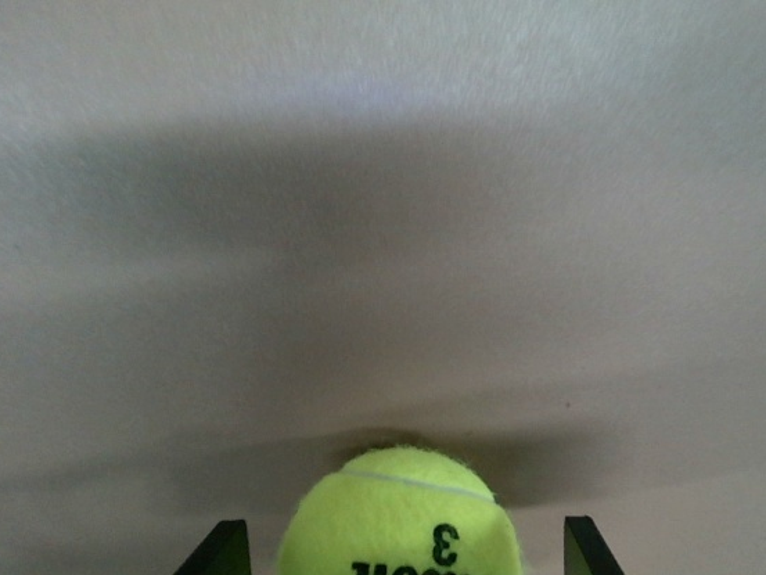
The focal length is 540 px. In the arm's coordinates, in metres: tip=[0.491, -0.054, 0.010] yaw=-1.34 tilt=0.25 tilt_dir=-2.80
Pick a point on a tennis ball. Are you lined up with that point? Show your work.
Tennis ball: at (401, 571)
Where the gripper would land: (407, 501)
Offset right in the image ≈ 0.000 m
Offset up in the image ≈ 0.021 m, ignoring height (the point only appears below the landing spot because of the viewpoint)
Image right, in the arm's axes = (cos(yaw), sin(yaw)) = (cos(-1.34), sin(-1.34)) = (0.229, -0.973)
Image up, in the arm's axes = (-sin(yaw), cos(yaw)) = (0.973, 0.229)
Move = offset right · image right + offset up · image up = 0.000 · (0.229, -0.973) + 0.021 · (0.973, 0.229) = (0.020, 0.005) m
New position = tip + move = (0.491, -0.054) + (0.020, 0.005) = (0.511, -0.049) m
Distance to move = √(0.020² + 0.005²) = 0.021 m
Lined up (within 0.02 m)? 0.021 ≥ 0.02, so no
